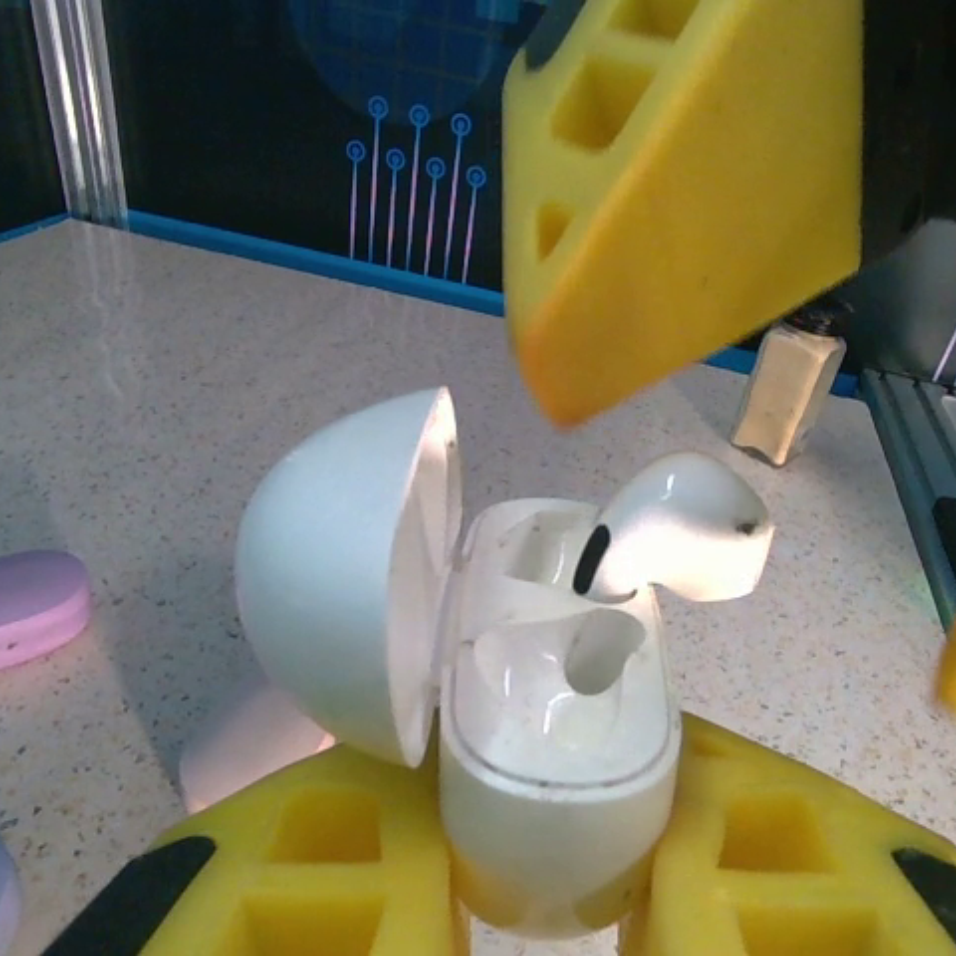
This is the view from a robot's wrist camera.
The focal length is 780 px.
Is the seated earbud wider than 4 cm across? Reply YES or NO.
NO
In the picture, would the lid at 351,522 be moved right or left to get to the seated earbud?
right
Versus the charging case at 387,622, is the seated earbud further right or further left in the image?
right
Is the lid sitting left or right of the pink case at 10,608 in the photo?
right
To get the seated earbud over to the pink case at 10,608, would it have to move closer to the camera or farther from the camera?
farther
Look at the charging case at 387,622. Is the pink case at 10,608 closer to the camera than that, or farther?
farther
